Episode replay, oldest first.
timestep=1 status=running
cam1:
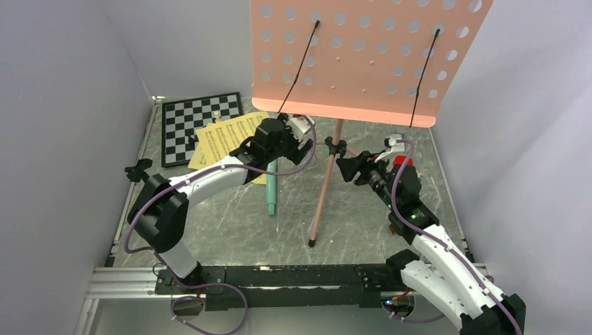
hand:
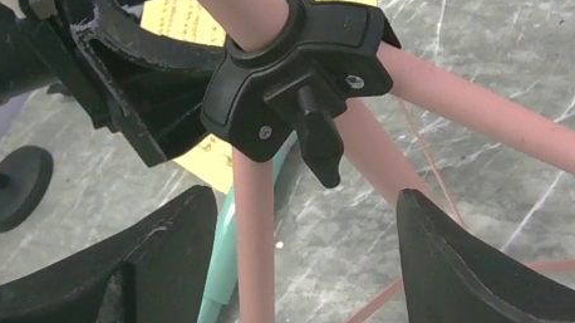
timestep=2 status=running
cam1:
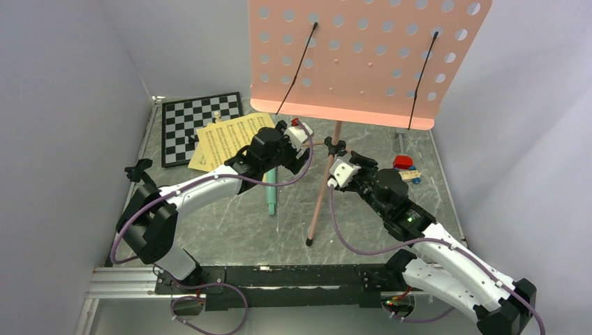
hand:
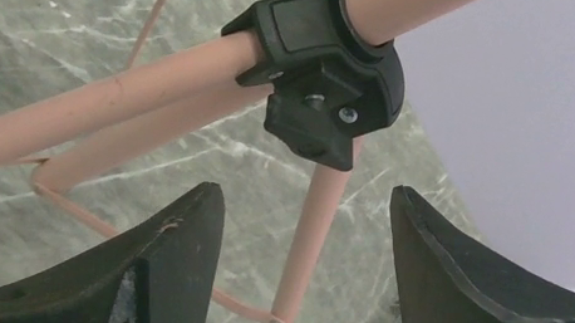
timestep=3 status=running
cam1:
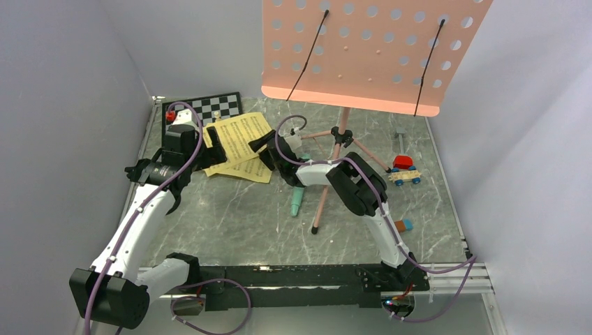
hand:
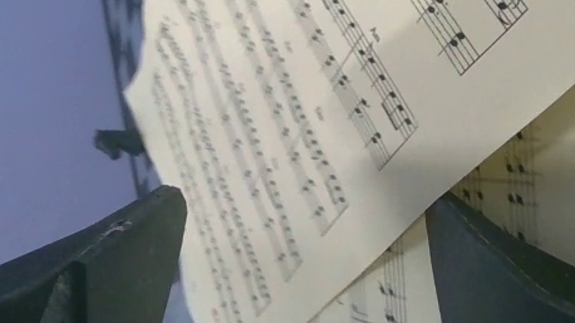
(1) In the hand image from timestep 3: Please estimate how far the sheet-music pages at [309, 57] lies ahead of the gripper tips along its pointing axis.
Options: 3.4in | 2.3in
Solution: 2.3in
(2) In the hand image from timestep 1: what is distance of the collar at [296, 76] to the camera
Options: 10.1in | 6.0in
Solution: 6.0in
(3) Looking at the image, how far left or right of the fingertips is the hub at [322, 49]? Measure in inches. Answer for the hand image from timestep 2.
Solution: Right 0.2in.
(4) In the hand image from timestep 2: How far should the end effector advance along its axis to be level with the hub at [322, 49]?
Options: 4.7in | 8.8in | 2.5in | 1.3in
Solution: 1.3in
